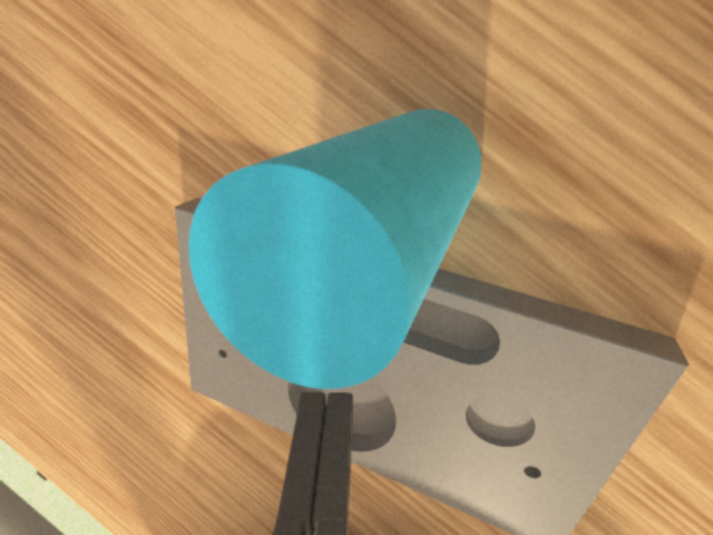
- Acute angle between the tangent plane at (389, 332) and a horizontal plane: 0 degrees
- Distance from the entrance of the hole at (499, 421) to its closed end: 0.3 centimeters
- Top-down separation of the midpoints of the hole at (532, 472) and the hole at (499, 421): 2.3 centimeters
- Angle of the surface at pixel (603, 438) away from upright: 90 degrees
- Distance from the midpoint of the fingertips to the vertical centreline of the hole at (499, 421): 5.3 centimeters
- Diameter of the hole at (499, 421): 2.2 centimeters
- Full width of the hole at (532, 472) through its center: 0.6 centimeters
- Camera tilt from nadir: 33 degrees
